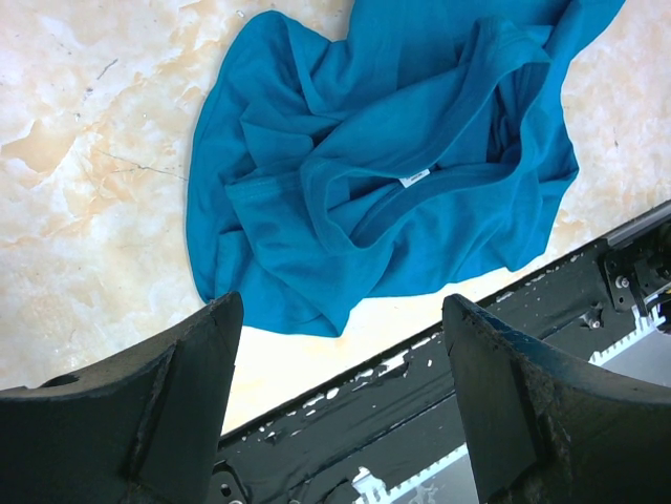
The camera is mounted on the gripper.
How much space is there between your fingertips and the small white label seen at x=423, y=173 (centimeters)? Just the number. 18.8
